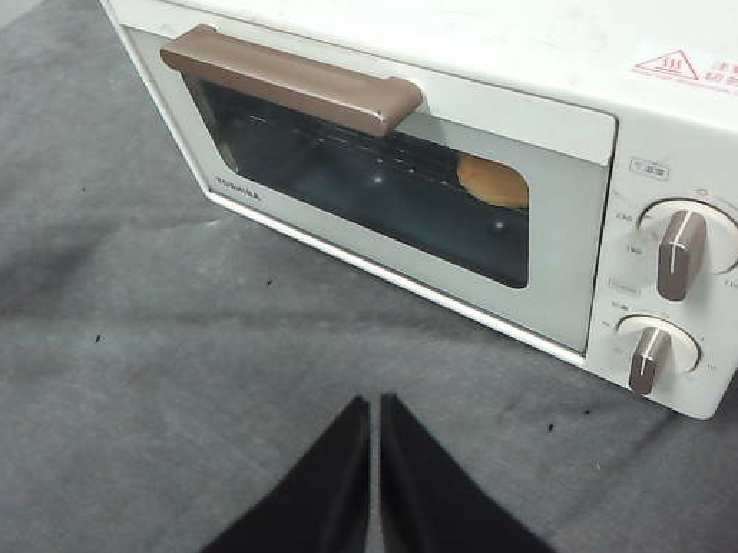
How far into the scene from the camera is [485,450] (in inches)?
14.43

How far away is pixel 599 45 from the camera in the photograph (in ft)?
0.77

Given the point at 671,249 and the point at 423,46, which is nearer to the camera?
the point at 671,249

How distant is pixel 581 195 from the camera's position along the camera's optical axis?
10.29 inches

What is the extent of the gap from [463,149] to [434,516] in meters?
0.22

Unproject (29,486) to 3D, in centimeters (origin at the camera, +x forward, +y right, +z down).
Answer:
(40.2, -20.8, 12.9)

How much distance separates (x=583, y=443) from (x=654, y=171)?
0.18m

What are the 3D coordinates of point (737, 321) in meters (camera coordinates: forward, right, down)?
(0.259, 0.147, 0.018)

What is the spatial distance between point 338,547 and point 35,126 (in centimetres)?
68.7

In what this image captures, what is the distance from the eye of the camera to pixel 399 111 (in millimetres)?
261

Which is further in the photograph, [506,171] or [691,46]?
[506,171]

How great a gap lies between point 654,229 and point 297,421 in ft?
0.79

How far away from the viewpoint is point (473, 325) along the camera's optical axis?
419mm

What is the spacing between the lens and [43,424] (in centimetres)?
42.9

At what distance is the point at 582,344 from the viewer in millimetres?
343

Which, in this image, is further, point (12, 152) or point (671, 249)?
point (12, 152)

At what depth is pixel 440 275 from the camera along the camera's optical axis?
1.282 feet

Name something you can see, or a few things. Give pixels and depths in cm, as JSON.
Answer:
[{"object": "red-and-white warning sticker", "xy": [721, 75], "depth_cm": 21.4}]
